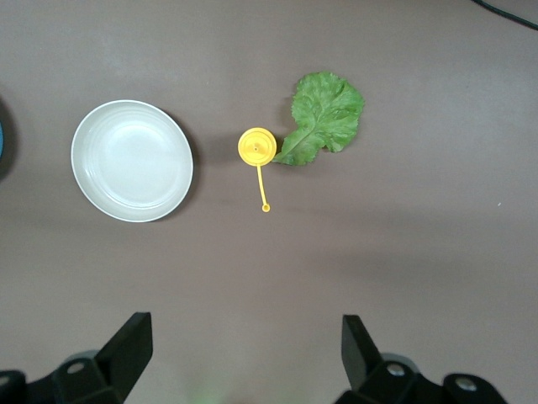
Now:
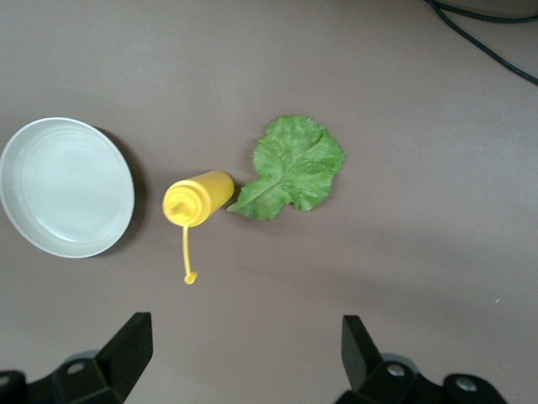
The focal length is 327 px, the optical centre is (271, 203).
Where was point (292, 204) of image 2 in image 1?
[325, 147]
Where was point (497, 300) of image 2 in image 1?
[499, 204]
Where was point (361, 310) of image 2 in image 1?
[391, 229]
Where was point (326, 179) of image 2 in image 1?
[353, 121]
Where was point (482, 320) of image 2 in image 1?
[490, 222]
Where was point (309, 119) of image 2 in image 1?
[332, 74]
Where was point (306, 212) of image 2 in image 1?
[337, 153]
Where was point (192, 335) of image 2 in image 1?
[252, 275]
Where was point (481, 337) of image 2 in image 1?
[490, 236]
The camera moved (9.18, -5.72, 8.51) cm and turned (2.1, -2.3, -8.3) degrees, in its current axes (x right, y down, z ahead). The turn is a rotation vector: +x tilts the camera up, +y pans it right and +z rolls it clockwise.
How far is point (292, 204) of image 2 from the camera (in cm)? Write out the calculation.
Same point in image 1: (325, 147)
Lens distortion: small
Without the rotation = (325, 147) rotated by (-2.1, 2.3, 8.3) degrees = (345, 168)
Parallax in x = 345 - 292 = 53 px
Pixels from centre = 345 - 271 = 74 px
Depth = (focal length × move right - pixels from centre × move ahead) / parallax = (327 × 9.18 - 74 × 8.51) / 53 = (3001.86 - 629.74) / 53 = 2372.12 / 53 = 44.8 cm
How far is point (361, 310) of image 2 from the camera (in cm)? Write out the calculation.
Same point in image 1: (391, 229)
Lens distortion: small
Without the rotation = (391, 229) rotated by (-2.1, 2.3, 8.3) degrees = (401, 260)
Parallax in y = 260 - 310 = -50 px
Pixels from centre = 260 - 203 = 57 px
Depth = (focal length × move down - pixels from centre × move ahead) / parallax = (327 × (-5.72) - 57 × 8.51) / (-50) = (-1870.44 - 485.07) / (-50) = -2355.51 / (-50) = 47.1 cm
